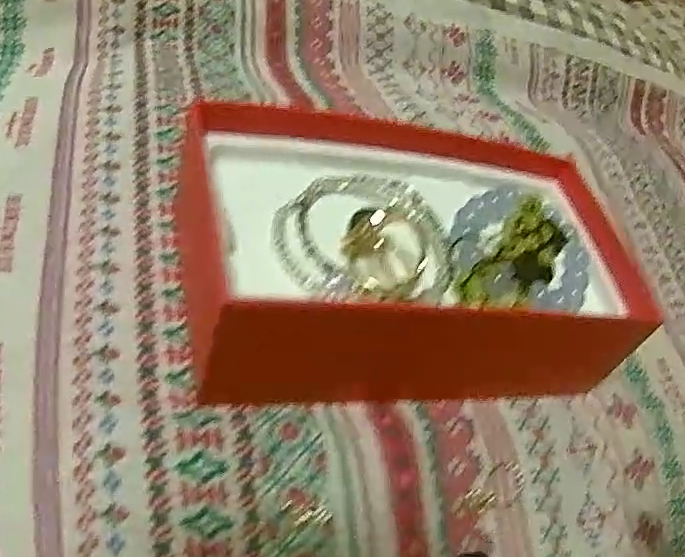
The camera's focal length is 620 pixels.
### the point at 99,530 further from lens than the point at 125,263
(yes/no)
No.

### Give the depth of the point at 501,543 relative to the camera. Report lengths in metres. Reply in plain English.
0.205m, roughly.

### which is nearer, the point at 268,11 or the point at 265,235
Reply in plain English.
The point at 265,235 is nearer the lens.

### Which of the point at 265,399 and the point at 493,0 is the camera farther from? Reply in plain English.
The point at 493,0 is the farther one.

